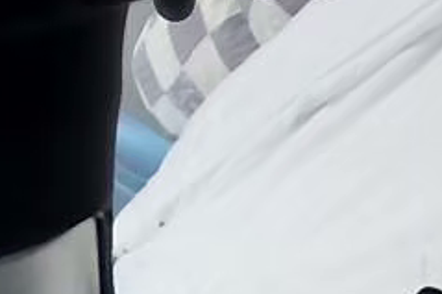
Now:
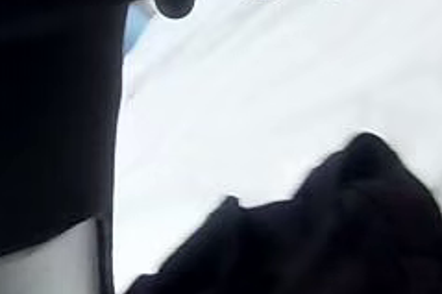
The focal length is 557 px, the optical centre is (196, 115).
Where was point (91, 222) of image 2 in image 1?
on the gripper
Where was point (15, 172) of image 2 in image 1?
on the gripper
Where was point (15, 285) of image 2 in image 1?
on the gripper
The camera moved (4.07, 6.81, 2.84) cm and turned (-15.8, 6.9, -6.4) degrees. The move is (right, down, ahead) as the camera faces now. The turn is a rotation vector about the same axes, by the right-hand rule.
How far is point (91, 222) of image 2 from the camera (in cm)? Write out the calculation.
Same point in image 1: it moves with the camera, so can't triangulate
Estimated depth ≈ 7.0 cm
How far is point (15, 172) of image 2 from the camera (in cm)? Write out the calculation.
Same point in image 1: it moves with the camera, so can't triangulate
Estimated depth ≈ 5.9 cm
